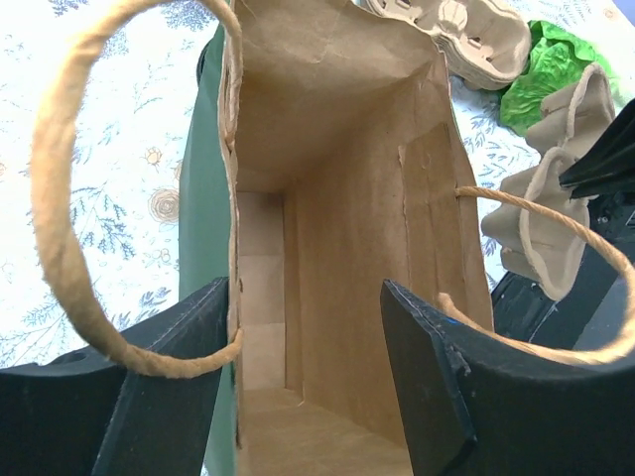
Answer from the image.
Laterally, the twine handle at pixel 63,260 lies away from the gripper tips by 3.1 cm to the left.
